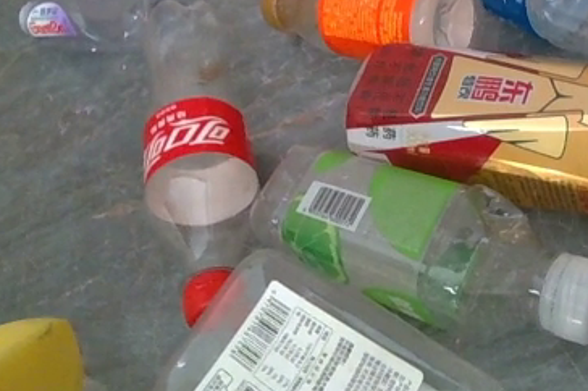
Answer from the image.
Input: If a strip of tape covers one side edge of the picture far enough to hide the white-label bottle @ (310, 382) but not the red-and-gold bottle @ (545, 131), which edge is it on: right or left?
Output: left
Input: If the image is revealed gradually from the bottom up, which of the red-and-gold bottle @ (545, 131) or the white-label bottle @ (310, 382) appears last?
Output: the red-and-gold bottle
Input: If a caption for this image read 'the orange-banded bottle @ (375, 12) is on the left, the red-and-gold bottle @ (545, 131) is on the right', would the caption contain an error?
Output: no
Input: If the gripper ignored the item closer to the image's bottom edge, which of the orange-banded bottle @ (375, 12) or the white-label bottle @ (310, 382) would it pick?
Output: the orange-banded bottle
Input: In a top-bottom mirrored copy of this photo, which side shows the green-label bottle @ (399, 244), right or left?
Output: right
